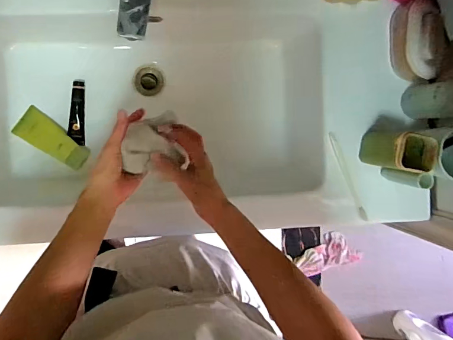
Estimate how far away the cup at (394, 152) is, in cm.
61.5
